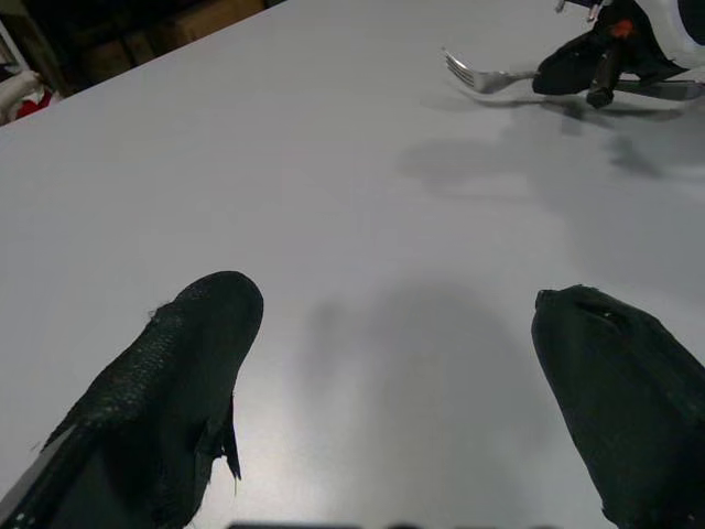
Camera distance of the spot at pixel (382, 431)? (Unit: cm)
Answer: It's about 18.4 centimeters away.
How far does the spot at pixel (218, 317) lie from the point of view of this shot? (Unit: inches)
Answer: Maybe 3.2 inches.
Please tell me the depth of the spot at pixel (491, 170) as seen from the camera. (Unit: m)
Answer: Somewhere near 0.295 meters.
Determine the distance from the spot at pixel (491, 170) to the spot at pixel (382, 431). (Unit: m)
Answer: 0.188 meters or so.
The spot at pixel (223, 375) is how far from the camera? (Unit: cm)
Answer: 8.0 centimeters.
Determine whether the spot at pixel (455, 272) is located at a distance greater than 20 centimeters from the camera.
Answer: Yes
